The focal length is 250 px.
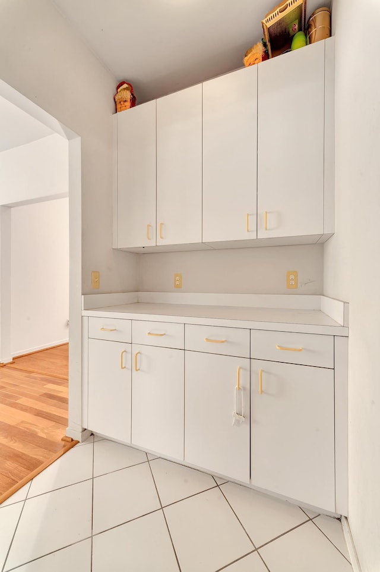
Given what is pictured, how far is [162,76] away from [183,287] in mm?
1683

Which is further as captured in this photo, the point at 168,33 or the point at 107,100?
the point at 107,100

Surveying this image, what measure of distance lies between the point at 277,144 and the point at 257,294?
97 centimetres

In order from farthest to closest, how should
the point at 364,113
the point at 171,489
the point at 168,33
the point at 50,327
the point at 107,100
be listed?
the point at 50,327, the point at 107,100, the point at 168,33, the point at 171,489, the point at 364,113

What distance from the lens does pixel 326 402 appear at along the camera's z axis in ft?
3.71

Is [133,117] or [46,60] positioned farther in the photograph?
[133,117]

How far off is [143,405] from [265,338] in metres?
0.87

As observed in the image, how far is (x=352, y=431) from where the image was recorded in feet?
3.33

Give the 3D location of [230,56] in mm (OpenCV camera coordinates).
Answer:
(287, -1645, 1819)

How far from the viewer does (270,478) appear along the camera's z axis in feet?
4.03

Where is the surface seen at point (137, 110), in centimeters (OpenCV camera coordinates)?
(-39, -132, 190)

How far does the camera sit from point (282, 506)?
4.07 ft

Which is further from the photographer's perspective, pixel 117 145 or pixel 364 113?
pixel 117 145

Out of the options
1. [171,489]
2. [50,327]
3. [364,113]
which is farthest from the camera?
[50,327]

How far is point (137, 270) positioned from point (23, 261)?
240 centimetres

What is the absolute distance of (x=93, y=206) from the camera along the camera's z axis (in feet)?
6.07

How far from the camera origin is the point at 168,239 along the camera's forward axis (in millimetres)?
1839

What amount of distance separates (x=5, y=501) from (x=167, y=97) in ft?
8.49

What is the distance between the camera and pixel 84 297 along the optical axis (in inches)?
69.5

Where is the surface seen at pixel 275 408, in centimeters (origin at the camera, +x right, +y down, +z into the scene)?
(41, 59, 122)

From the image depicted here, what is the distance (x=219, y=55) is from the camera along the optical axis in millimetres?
1808

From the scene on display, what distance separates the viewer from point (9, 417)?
6.77 feet

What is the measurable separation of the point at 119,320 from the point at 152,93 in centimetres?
197
